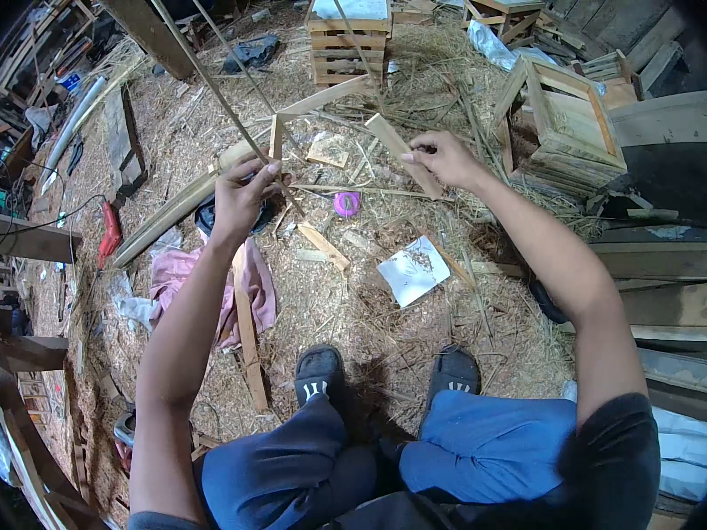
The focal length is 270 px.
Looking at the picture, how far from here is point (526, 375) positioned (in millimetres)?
525

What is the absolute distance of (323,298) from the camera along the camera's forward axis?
24.29 inches

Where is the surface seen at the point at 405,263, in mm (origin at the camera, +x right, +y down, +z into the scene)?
(113, -3, 589)

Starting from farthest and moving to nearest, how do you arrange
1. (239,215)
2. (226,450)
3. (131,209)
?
(131,209), (239,215), (226,450)

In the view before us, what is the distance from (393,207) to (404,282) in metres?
0.181

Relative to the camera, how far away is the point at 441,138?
14.46 inches

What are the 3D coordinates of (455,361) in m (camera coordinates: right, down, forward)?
(0.227, 0.213, 0.550)

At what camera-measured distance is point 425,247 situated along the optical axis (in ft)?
1.930

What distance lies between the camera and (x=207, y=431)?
1.883 feet

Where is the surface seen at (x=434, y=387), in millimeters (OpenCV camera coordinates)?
(182, 273, 547)

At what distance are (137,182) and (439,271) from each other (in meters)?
0.988

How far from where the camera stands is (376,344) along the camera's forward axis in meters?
0.590

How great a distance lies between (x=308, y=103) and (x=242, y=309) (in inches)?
18.88

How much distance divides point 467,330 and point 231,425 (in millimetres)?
649

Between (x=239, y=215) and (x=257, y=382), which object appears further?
(x=257, y=382)

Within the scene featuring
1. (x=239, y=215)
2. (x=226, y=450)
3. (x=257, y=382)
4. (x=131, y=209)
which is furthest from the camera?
(x=131, y=209)

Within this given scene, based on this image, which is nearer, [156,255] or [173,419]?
[173,419]

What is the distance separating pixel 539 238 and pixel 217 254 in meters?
0.403

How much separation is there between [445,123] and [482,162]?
0.166 metres

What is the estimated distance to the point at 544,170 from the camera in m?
0.497

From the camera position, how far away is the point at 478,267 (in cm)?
59.1

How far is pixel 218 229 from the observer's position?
330 mm
